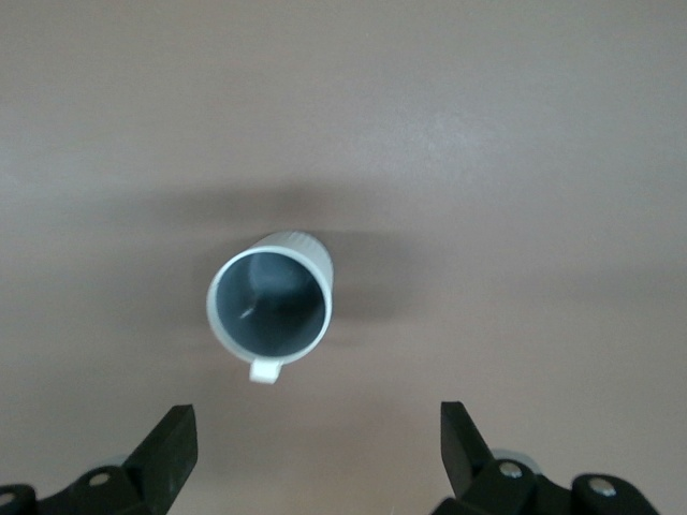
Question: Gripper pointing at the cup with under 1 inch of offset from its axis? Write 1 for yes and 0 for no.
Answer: 0

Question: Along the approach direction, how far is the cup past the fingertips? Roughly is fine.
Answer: 9 inches

